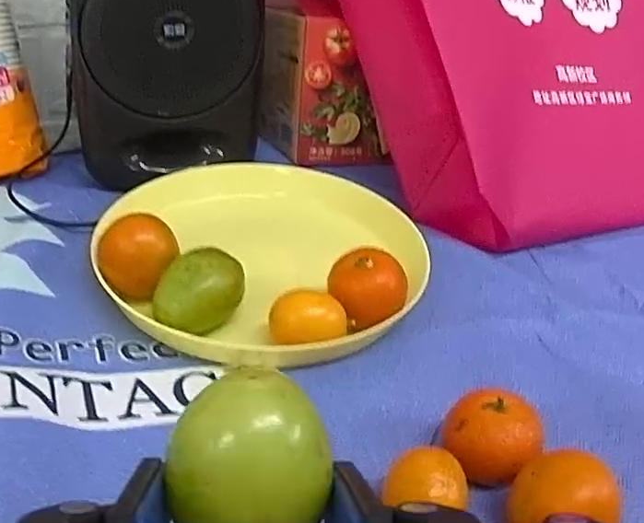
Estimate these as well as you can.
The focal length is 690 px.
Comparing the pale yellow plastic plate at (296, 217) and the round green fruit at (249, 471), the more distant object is the pale yellow plastic plate.
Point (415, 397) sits 302mm from the camera.
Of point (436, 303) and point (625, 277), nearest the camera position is point (436, 303).
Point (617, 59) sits 505mm from the camera.
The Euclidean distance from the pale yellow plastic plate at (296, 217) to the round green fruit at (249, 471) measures 315mm.
